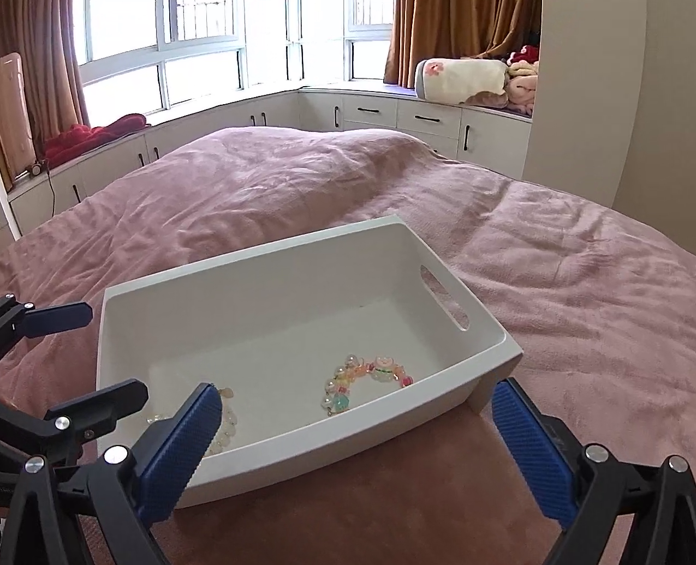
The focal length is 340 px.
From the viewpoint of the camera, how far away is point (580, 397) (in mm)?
264

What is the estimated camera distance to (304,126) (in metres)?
2.002

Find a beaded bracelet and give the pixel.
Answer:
[224,428]

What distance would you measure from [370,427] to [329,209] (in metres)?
0.398

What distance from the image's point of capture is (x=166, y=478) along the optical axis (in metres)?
0.070

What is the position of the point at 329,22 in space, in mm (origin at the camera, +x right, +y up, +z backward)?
(-165, 2057, -2068)

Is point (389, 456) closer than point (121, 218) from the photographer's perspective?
Yes

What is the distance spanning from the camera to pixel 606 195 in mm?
926

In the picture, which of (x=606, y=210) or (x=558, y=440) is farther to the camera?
(x=606, y=210)

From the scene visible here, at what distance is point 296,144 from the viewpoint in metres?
0.799

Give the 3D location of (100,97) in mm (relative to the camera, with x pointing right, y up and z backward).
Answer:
(-1489, 1106, -1368)

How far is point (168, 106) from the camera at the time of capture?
176.9cm

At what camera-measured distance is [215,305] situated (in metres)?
0.286

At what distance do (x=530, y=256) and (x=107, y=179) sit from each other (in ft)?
5.190

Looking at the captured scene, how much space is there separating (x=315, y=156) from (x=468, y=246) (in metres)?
0.350

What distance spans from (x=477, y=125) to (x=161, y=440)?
167.2cm

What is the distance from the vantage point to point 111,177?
46.25 inches

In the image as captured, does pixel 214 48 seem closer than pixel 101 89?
No

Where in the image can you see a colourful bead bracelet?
[366, 377]
